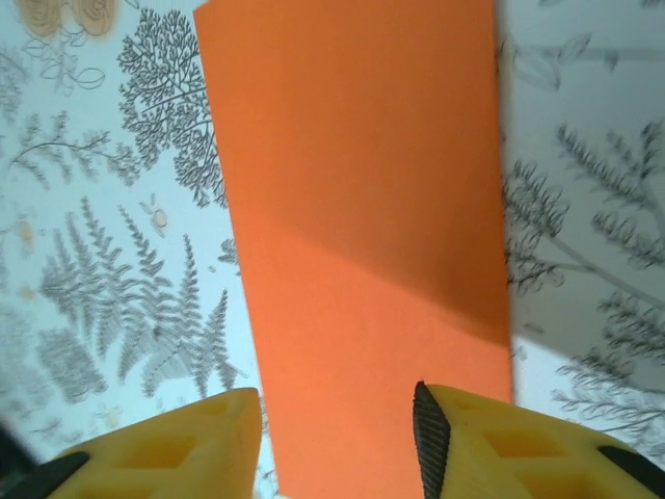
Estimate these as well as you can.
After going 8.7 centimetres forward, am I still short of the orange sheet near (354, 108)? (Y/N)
N
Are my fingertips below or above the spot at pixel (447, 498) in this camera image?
above
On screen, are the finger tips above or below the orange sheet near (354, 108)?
below
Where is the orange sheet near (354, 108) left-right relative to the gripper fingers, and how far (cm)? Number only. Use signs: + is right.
0.5
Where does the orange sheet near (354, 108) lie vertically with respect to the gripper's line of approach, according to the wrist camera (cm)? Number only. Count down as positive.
-5.9
